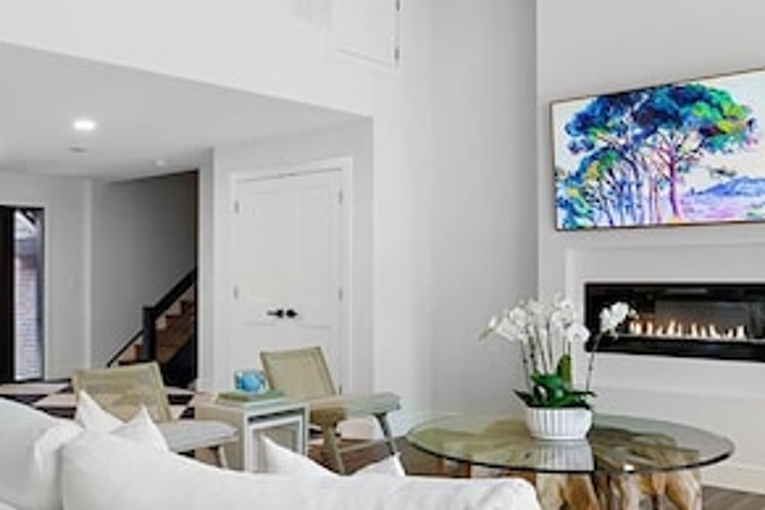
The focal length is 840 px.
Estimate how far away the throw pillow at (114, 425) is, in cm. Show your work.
Endpoints: (74, 417), (166, 441)
Actual size ≈ 26.2 cm
Apparent size = √((166 - 74)² + (441 - 417)²) = 95 px
Distance from the camera = focal length × actual size / apparent size = 840 × 26.2 / 95 = 231.7 cm
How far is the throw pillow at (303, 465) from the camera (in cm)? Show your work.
Endpoints: (261, 454), (406, 473)
Actual size ≈ 31.2 cm
Apparent size = √((406 - 261)² + (473 - 454)²) = 146 px
Distance from the camera = focal length × actual size / apparent size = 840 × 31.2 / 146 = 179.5 cm
